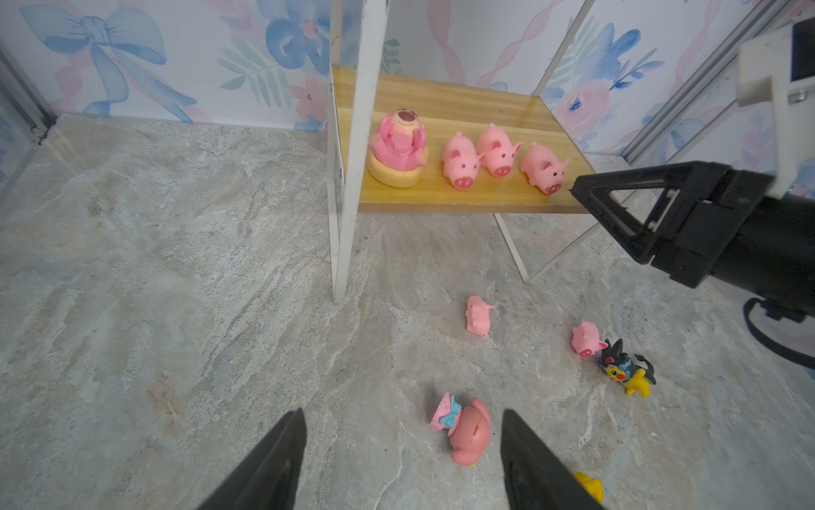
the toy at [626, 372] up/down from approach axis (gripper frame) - 186 mm down.
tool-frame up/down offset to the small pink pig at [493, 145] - 56 mm up.
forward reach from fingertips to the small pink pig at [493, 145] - 221 mm.
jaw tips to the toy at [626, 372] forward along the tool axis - 191 mm.
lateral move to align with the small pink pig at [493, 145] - 87 mm to the right.
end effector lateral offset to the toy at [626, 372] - 277 mm to the right.
